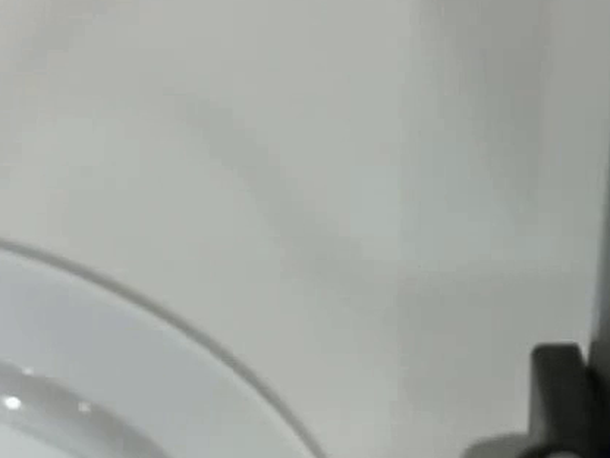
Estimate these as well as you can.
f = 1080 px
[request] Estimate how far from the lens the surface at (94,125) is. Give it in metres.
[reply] 0.200 m
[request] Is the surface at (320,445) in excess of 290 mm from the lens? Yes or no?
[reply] no
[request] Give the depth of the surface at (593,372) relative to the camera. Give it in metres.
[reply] 0.153 m
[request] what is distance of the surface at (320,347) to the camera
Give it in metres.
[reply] 0.213 m
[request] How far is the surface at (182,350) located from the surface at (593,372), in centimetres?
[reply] 9.2 cm
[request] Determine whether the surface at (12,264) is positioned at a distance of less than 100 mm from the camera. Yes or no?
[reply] no
